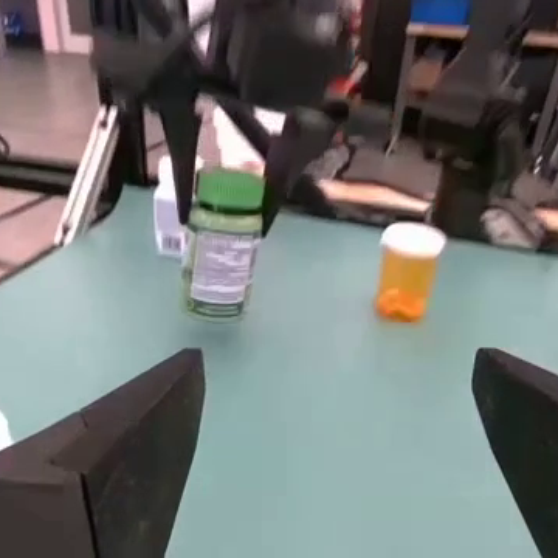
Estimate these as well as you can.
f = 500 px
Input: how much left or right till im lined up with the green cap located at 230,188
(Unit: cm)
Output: left: 4.6 cm
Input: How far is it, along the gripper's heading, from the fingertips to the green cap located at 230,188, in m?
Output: approx. 0.204 m
